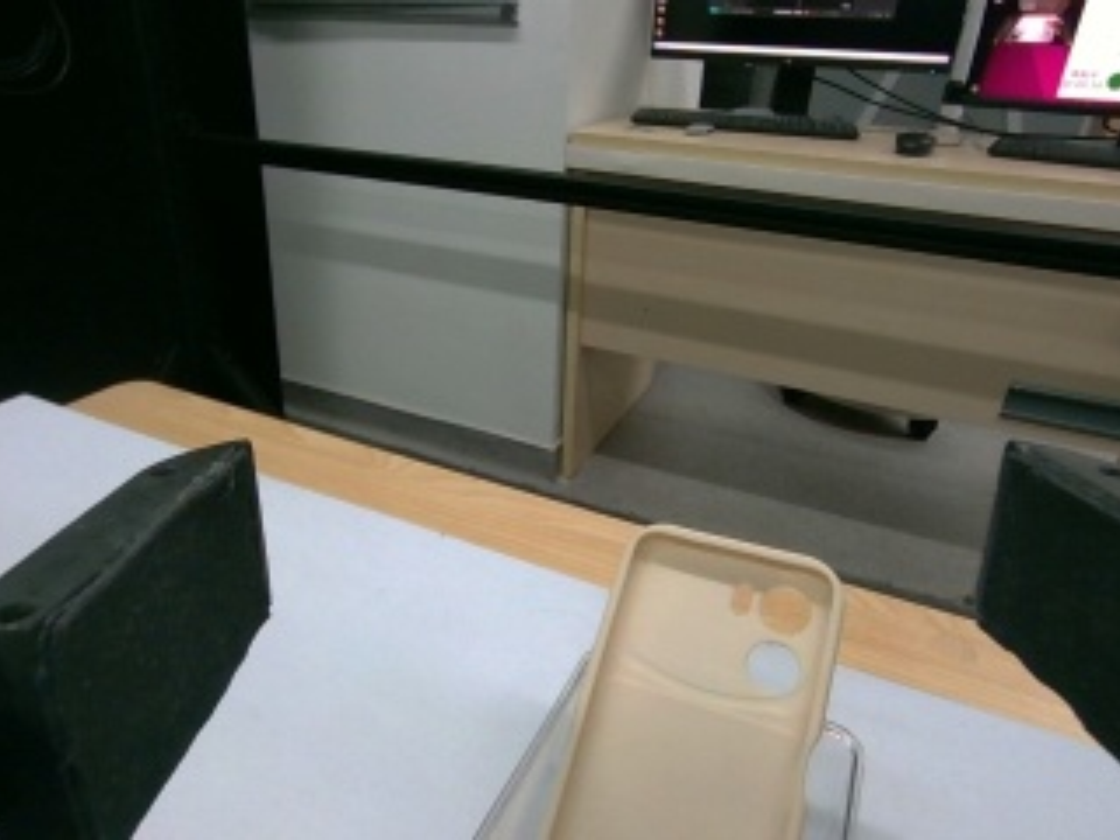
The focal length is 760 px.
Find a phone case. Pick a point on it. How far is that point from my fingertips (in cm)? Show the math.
Where the fingertips would meet: at (611, 477), depth ≈ 11.2 cm
Phone case: at (694, 701), depth ≈ 26.8 cm
Forward = object depth − fingertip depth = 26.8 − 11.2 = 15.6 cm
Right of the fingertips ≈ 4.2 cm
Down from the fingertips ≈ 9.1 cm
Straight-line distance = √(forward² + right² + down²) = √(15.6² + 4.2² + 9.1²) = 18.5 cm
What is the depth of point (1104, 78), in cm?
130.7
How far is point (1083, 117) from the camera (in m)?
1.463
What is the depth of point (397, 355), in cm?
178.1
